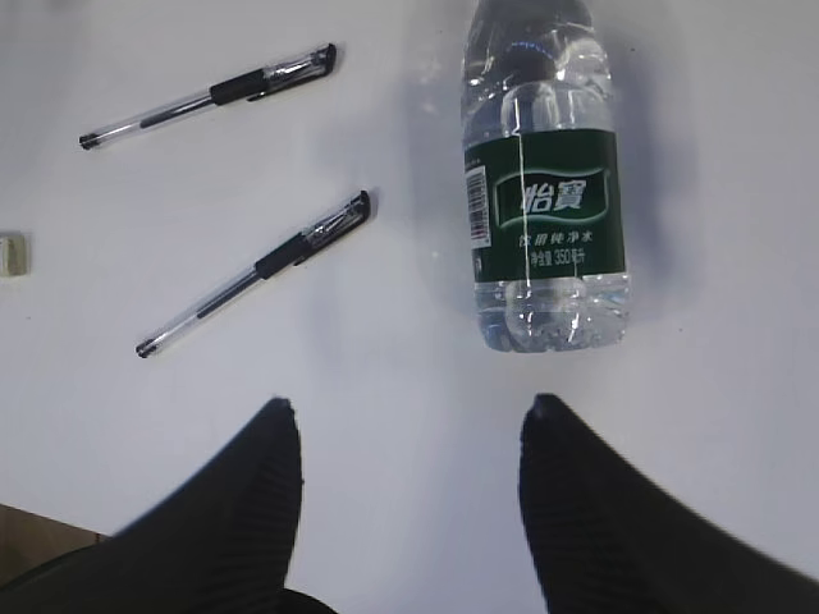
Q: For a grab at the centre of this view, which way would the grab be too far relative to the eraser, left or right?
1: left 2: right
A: 2
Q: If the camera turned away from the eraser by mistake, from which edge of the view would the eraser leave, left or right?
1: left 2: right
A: 1
